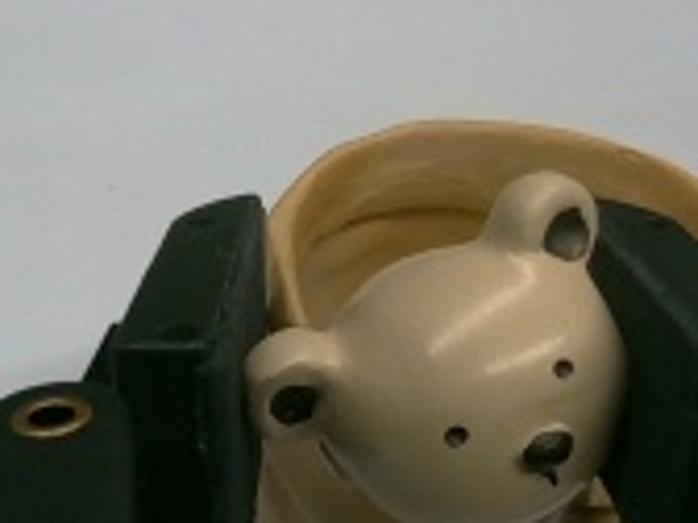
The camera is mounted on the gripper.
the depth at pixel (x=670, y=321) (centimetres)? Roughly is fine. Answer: 8 centimetres.
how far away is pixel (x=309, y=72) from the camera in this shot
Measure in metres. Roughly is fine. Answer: 0.27 metres.
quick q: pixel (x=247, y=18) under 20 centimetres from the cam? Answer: No.
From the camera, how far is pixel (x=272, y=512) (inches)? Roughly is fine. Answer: 4 inches.
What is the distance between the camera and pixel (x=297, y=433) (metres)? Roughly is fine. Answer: 0.08 metres.
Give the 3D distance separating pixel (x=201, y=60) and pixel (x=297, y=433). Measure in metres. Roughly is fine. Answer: 0.20 metres.
